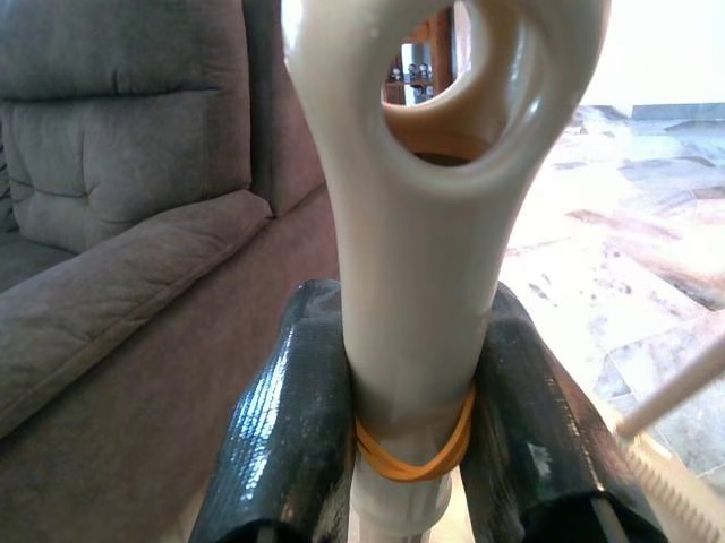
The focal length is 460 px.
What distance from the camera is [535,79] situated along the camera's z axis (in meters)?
0.072

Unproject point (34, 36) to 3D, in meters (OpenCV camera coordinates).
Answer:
(-0.608, -0.426, 0.845)

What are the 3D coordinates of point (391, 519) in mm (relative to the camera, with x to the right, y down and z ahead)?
(5, 48, 88)

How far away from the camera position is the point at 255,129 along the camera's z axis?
84.8 centimetres

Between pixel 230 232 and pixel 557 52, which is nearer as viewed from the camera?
pixel 557 52

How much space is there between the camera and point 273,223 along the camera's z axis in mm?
874

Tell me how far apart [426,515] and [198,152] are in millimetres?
798

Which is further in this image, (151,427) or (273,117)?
(273,117)

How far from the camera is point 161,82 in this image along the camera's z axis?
0.770m

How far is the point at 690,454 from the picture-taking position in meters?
0.845

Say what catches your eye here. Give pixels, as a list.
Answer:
- broom handle (419,283)

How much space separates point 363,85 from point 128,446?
731mm

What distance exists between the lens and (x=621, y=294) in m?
1.241

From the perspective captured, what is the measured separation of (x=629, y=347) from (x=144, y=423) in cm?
103.0

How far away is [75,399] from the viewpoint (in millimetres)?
576

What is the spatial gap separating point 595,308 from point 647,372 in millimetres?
237

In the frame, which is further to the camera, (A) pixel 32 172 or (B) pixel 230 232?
(A) pixel 32 172

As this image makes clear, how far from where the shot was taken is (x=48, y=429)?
21.78 inches
